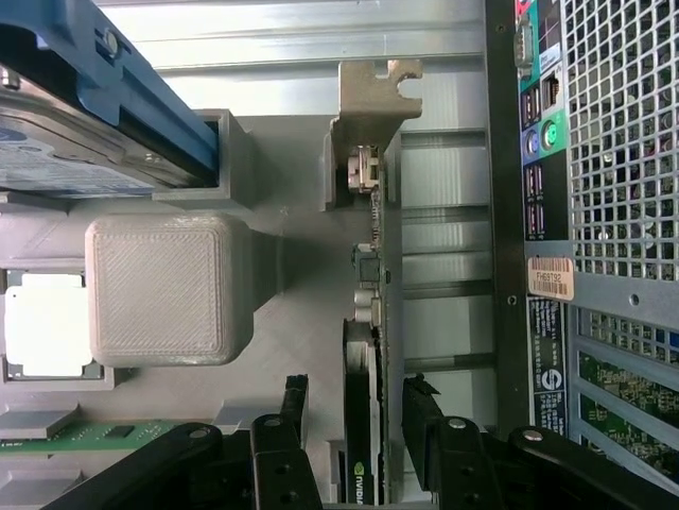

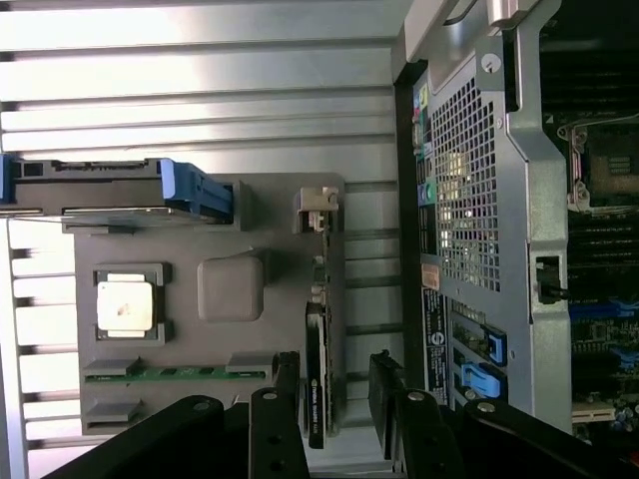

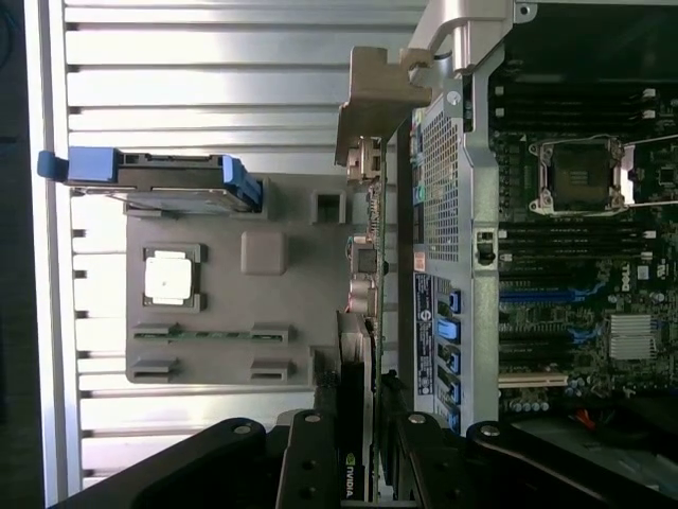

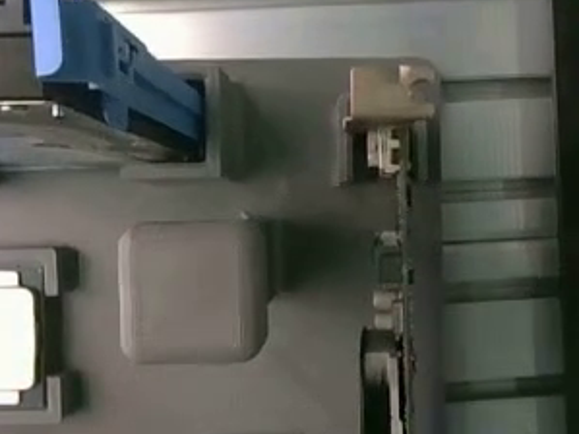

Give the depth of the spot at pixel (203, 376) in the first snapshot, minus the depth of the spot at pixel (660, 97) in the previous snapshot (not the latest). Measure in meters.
-0.191

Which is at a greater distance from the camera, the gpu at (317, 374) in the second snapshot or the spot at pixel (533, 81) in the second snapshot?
gpu at (317, 374) in the second snapshot

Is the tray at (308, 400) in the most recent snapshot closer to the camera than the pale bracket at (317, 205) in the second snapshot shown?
No

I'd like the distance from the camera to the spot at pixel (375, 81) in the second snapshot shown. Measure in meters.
0.325

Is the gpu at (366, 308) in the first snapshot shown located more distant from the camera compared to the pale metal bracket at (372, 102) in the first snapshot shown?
Yes

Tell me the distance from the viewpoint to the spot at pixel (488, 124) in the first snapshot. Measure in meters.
0.206

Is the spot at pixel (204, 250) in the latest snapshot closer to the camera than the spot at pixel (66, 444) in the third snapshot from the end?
Yes

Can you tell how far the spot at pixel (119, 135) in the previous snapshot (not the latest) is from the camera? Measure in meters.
0.408

